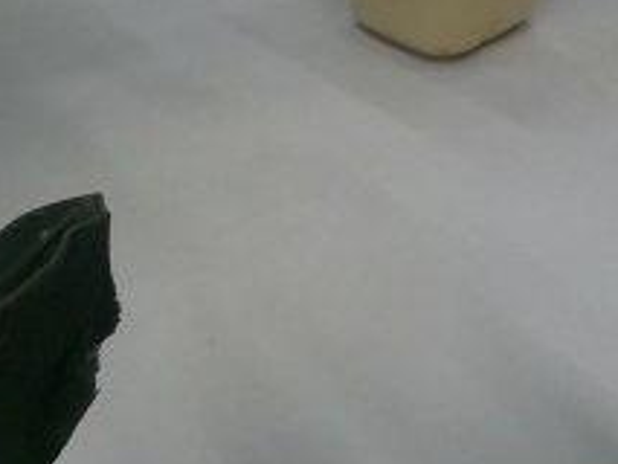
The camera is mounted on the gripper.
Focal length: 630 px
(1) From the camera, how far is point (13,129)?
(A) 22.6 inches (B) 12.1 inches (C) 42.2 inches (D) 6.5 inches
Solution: B
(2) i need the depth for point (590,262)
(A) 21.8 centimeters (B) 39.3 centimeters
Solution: A
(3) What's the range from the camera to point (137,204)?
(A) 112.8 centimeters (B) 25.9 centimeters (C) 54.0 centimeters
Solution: B
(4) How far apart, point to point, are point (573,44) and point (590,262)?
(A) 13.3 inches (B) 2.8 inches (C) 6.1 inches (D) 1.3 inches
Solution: C
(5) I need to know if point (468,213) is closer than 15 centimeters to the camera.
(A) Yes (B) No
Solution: B
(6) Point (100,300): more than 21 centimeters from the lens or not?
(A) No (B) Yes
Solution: A
